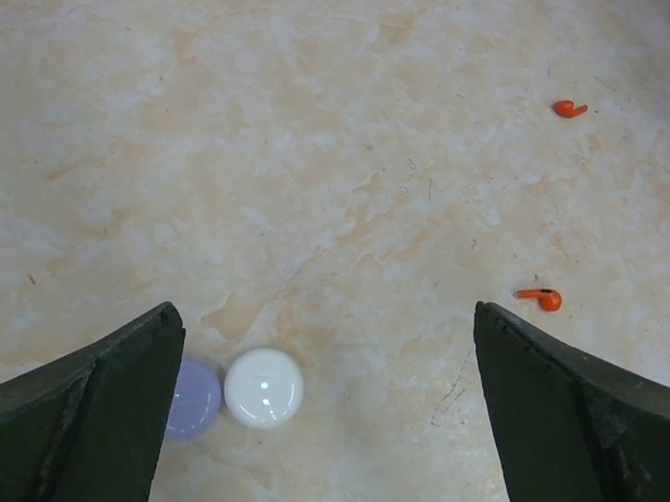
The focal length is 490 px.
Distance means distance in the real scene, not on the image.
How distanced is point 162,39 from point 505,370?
405 millimetres

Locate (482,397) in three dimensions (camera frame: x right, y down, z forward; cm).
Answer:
(10.0, 10.0, 33.6)

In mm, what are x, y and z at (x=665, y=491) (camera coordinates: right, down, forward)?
(43, 31, 64)

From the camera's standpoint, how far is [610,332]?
37.1 cm

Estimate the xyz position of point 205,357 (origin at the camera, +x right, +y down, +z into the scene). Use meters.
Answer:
(-0.085, 0.069, 0.319)

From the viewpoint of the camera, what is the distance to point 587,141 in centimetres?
44.1

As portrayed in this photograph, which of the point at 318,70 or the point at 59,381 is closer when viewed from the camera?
the point at 59,381

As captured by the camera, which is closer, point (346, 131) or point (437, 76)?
point (346, 131)

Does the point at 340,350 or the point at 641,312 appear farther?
the point at 641,312

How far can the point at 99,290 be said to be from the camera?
0.325m

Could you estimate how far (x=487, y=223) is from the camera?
0.391 m

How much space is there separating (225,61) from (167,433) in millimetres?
298

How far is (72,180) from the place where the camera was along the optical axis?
35.3cm

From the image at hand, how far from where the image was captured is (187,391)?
28.9 centimetres

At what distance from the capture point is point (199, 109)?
393mm

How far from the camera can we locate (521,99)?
44.9 centimetres

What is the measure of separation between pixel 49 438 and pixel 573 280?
0.383 metres

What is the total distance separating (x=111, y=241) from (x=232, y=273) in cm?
8.7

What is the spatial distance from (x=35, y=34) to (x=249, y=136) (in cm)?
19.8

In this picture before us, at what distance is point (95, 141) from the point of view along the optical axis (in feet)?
1.205

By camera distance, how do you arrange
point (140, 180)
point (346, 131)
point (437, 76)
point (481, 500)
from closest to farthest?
point (481, 500) < point (140, 180) < point (346, 131) < point (437, 76)

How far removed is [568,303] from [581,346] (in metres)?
0.033

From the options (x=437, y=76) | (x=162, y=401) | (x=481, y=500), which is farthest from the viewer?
(x=437, y=76)
